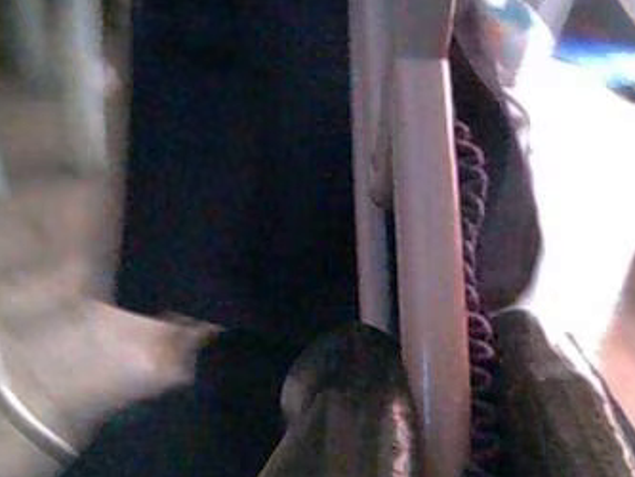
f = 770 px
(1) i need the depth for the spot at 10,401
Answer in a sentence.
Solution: In camera coordinates, the spot at 10,401 has a depth of 883 mm.
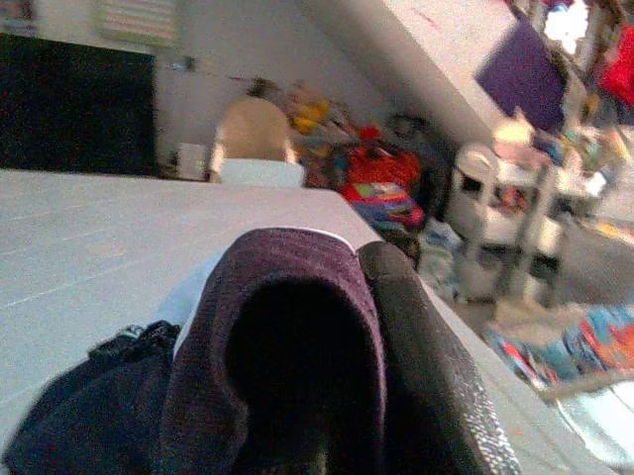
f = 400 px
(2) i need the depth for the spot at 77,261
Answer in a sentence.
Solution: In camera coordinates, the spot at 77,261 has a depth of 454 mm.
